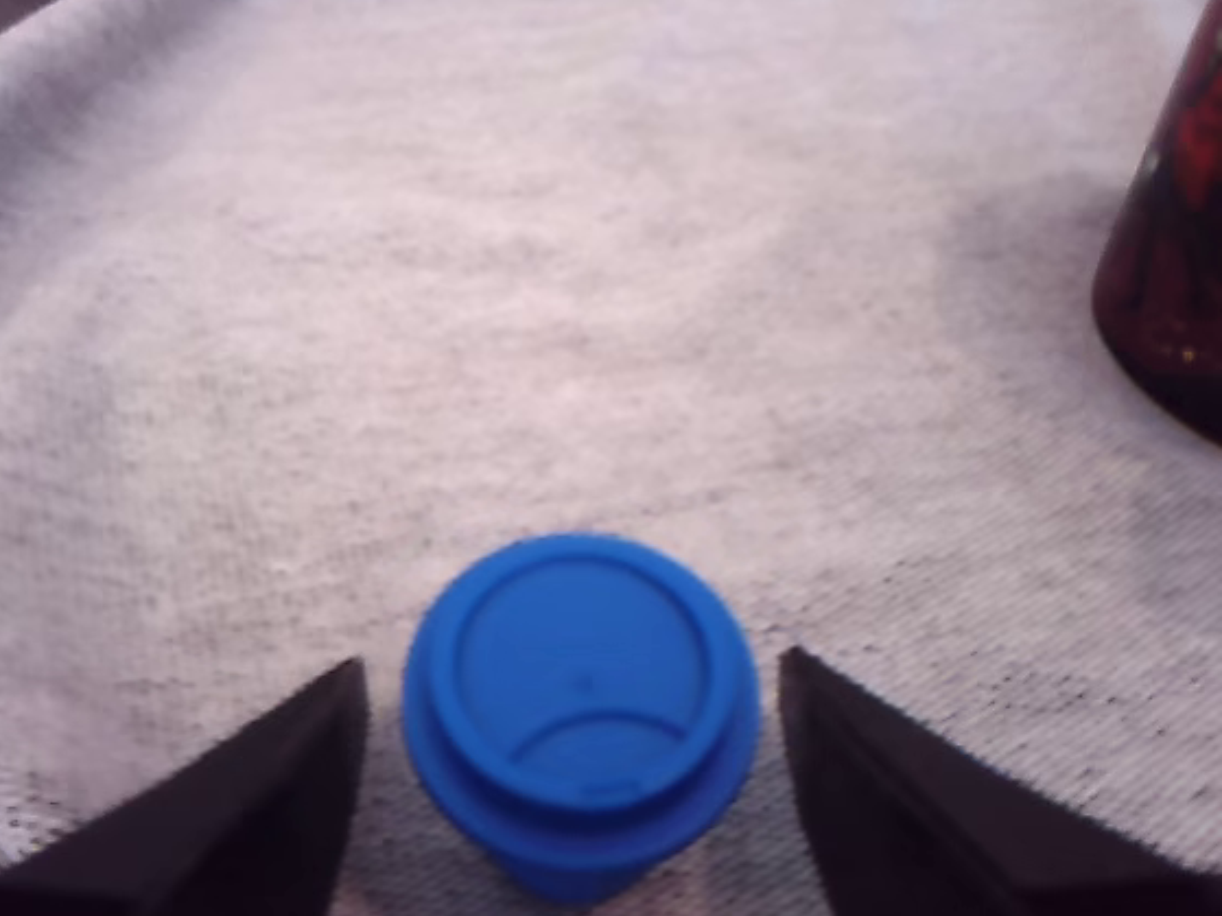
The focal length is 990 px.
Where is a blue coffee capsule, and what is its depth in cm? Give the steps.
Pixel: (582, 711)
Opposite edges: (455, 578), (705, 829)
Apparent size = √((705 − 455)² + (829 − 578)²) = 354 px
Physical size ≈ 3.4 cm
Depth = focal length × physical size ÷ apparent size = 990 × 3.4 ÷ 354 = 9.5 cm
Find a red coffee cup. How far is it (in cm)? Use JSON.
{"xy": [1168, 269], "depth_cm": 16.0}
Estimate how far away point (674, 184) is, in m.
0.21
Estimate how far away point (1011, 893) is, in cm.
7.7
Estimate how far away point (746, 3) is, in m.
0.25
